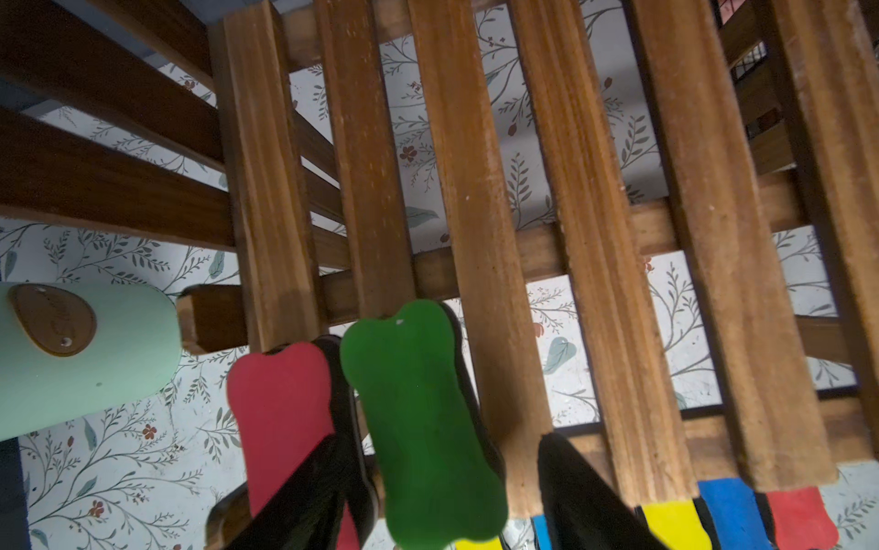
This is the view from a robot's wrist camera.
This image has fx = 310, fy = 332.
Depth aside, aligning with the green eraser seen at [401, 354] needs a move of 1.2 cm left and 2.5 cm up.
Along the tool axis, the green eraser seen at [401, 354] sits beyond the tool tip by 1.2 cm.
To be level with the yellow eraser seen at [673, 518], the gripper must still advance 5.6 cm.
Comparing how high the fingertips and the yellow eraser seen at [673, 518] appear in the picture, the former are higher.
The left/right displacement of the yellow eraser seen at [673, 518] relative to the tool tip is 16.2 cm right.
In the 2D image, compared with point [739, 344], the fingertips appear lower.
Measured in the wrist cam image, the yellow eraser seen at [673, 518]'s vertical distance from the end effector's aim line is 15.0 cm down.
